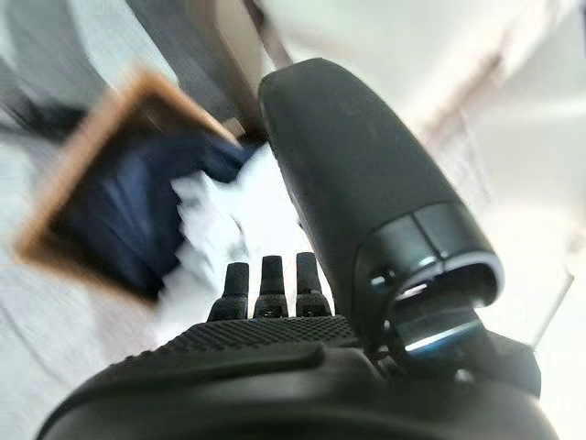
Q1. Work out how far the point at (339,56) is from the camera's viewpoint.
A) 7.2 inches B) 33.0 inches C) 15.4 inches D) 3.4 inches
A1. C

Q2. Work out how far the point at (121,353) is from the camera's viewpoint.
A) 16.3 inches B) 30.0 inches
A2. B

Q3. Work out how far the point at (68,385) is from the camera's viewpoint.
A) 58.7 inches B) 27.9 inches C) 123.9 inches
A3. B

